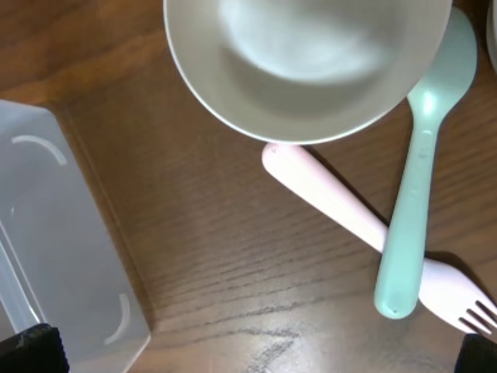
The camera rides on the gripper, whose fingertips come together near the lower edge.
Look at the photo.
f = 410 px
**Question:** Along the tool's pointing axis, how far past the tip is the spoon at 441,87? Report lengths in centimeters.
**Answer:** 13.5 cm.

**Question:** How far is the fingertip position from the white bowl at 301,58? Report lengths in centimeters.
**Answer:** 17.0 cm.

**Question:** I'd like to know the vertical offset, gripper frame, from my fingers' line to the spoon at 441,87. Report lengths in centimeters.
**Answer:** 4.4 cm up.

**Question:** Distance of the fork at 453,297 from the gripper fingertips? Report lengths in centimeters.
**Answer:** 16.0 cm.

**Question:** Am I to the right of the spoon at 441,87, meaning I should slide left? True or false?
**Answer:** False.

